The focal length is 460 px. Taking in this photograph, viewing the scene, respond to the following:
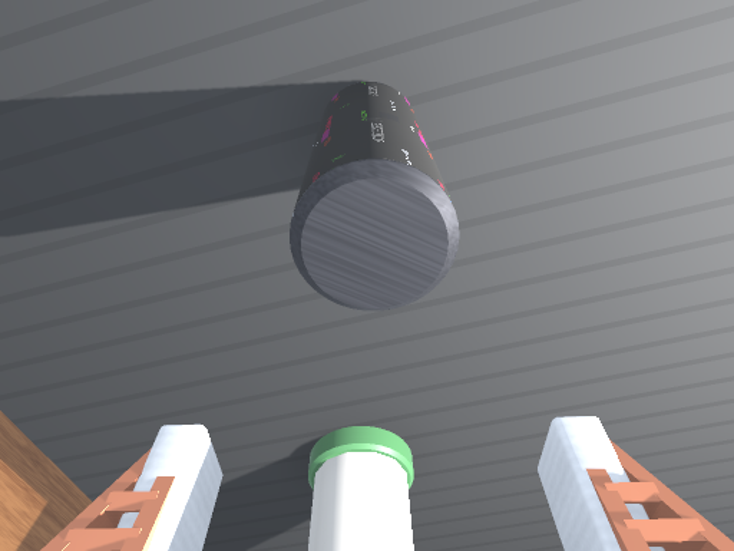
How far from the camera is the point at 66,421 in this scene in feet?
1.232

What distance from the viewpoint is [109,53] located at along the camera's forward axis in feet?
0.762

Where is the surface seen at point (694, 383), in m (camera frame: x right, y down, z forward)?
(0.256, 0.085, 0.360)

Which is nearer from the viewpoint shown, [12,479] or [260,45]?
[260,45]

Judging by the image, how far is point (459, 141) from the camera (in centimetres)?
25.8

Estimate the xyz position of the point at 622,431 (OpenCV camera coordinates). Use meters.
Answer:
(0.216, 0.131, 0.389)

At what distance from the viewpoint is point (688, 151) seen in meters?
0.262

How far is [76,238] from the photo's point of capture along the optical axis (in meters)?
0.287

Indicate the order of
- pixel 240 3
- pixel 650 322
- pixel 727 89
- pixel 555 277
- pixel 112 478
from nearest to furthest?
pixel 240 3, pixel 727 89, pixel 555 277, pixel 650 322, pixel 112 478

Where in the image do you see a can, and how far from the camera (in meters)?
(373, 205), 0.133 meters

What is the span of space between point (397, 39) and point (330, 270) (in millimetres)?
147

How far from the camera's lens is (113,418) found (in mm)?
374

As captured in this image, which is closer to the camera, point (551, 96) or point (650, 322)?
point (551, 96)

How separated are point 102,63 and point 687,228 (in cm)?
34.8

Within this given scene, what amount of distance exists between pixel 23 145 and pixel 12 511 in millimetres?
491

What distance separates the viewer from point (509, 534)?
1.550ft

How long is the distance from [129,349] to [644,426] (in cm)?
41.5

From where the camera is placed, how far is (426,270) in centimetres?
14.5
